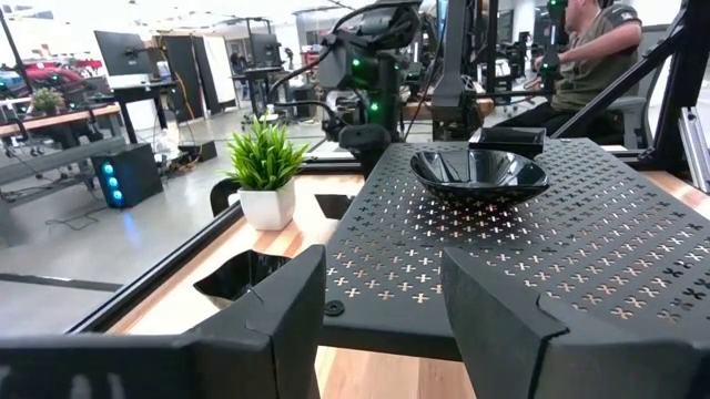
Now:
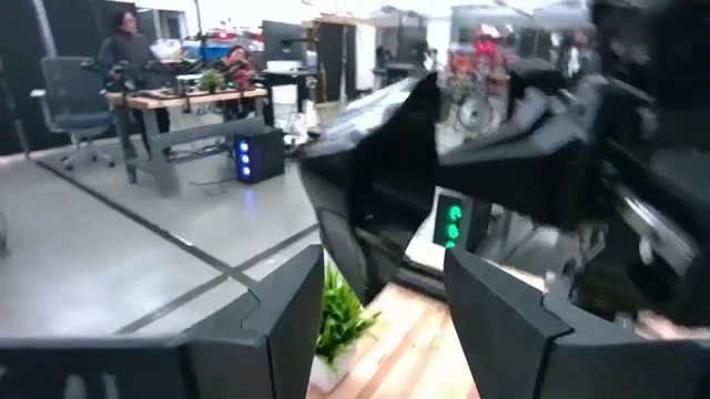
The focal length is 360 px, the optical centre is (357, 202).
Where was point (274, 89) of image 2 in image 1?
[128, 106]
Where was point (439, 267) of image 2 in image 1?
[342, 160]
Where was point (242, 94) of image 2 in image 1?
[91, 113]
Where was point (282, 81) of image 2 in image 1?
[135, 97]
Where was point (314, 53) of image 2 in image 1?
[165, 63]
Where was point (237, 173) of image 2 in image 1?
[107, 200]
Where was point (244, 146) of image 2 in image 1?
[109, 168]
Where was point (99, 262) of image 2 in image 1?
out of view
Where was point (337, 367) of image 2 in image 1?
[283, 197]
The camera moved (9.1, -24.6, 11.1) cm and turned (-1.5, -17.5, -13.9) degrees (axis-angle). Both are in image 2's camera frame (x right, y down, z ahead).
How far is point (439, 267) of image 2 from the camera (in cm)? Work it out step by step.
In image 1: (342, 160)
Lens distortion: small
With the camera's turn undone = (342, 160) rotated by (1.5, 17.5, 13.9) degrees = (466, 160)
Parallax in y = 160 - 267 = -107 px
Pixels from centre = 160 - 202 = -42 px
Depth = (focal length * move down - pixels from centre * move ahead) / parallax = (360 * (-24.6) - (-42) * 11.1) / (-107) = (-8856 - (-466.2)) / (-107) = -8389.8 / (-107) = 78.4 cm
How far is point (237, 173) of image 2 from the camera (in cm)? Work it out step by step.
In image 1: (107, 200)
Lens distortion: small
With the camera's turn undone = (107, 200) rotated by (1.5, 17.5, 13.9) degrees = (251, 152)
Parallax in y = 152 - 173 = -21 px
Pixels from centre = 152 - 202 = -50 px
Depth = (focal length * move down - pixels from centre * move ahead) / parallax = (360 * (-24.6) - (-50) * 11.1) / (-21) = (-8856 - (-555)) / (-21) = -8301 / (-21) = 395.3 cm
